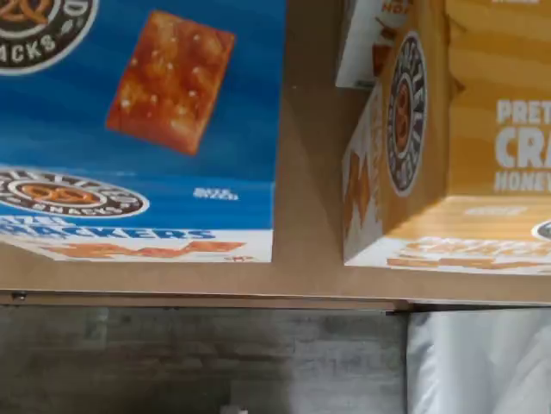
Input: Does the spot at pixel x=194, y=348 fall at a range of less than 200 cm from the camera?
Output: Yes.
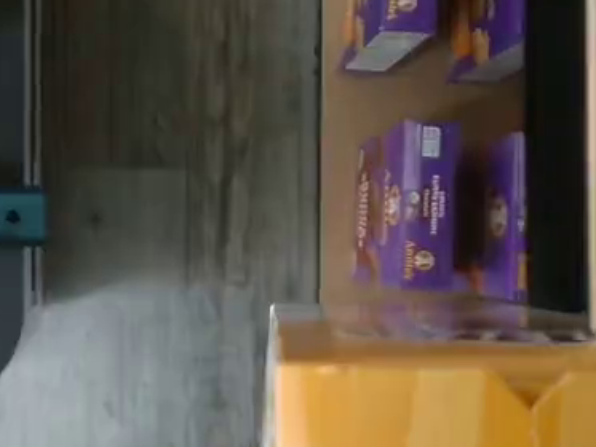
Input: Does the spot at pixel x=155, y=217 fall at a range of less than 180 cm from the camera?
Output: Yes.
